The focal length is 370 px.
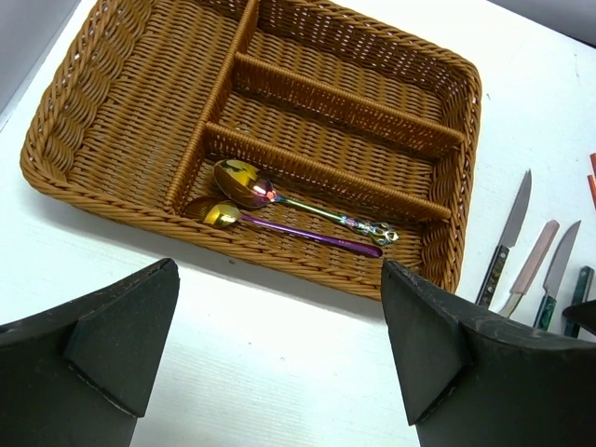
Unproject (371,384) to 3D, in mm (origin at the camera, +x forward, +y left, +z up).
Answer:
(359, -79, -155)

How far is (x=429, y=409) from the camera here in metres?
0.10

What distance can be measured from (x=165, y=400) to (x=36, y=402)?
284 millimetres

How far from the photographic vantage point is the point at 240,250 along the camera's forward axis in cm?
30.5

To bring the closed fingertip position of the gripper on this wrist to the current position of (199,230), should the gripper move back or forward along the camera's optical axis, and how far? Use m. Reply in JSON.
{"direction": "forward", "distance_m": 0.155}

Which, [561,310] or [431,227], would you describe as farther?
[561,310]

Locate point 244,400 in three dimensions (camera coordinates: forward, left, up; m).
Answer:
(0.332, 0.043, -0.159)

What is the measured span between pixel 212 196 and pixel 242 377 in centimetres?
17.3

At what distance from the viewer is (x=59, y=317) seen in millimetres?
86

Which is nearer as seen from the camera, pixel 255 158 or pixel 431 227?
pixel 255 158

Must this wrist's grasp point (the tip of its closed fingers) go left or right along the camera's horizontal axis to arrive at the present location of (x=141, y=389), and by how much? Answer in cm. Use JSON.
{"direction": "left", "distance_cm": 4.2}

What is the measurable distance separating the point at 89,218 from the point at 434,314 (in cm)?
34.1

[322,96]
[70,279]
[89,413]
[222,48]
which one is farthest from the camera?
[222,48]

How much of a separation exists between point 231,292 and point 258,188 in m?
0.10

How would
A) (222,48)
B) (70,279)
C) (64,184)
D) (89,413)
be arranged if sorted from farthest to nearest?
(222,48), (70,279), (64,184), (89,413)

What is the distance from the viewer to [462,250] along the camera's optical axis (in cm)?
34.7

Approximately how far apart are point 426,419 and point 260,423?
27.1cm

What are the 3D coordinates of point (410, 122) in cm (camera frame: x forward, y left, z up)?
(37.8, -12.4, 10.8)

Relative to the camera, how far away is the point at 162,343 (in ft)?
0.43

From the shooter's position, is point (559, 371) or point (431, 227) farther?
point (431, 227)

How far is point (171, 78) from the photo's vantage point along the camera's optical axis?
390 millimetres

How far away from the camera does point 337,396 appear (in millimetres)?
349

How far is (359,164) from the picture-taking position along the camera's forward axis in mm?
412

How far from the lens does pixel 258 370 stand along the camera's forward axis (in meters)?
0.34

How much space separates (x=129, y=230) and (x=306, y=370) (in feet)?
0.71

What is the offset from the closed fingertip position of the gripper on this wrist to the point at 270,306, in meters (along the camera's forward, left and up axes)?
(0.209, 0.015, -0.061)

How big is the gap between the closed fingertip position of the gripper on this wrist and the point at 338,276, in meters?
0.18
